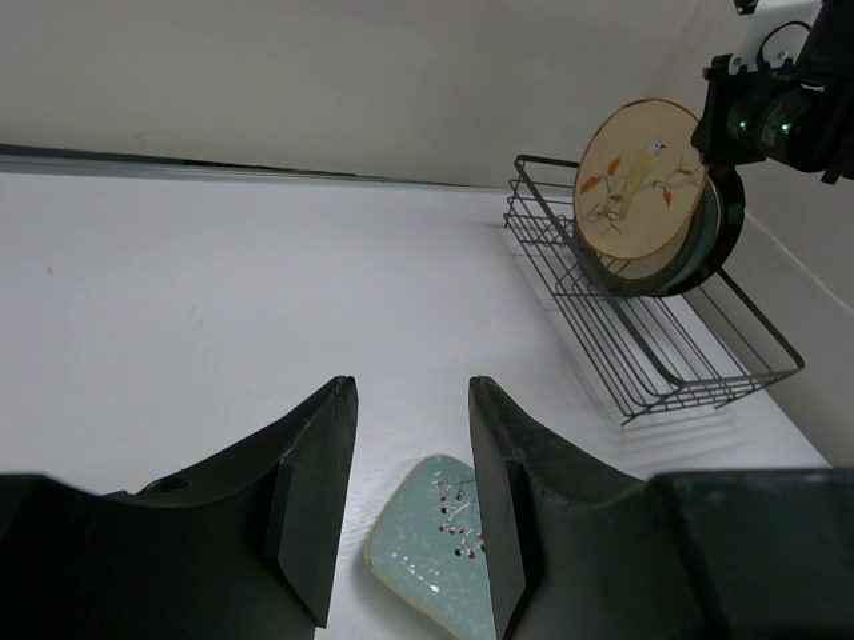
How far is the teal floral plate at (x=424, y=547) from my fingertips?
Approx. 12.7 in.
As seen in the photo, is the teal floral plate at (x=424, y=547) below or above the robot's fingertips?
Below.
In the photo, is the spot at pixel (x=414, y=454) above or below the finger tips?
Below.
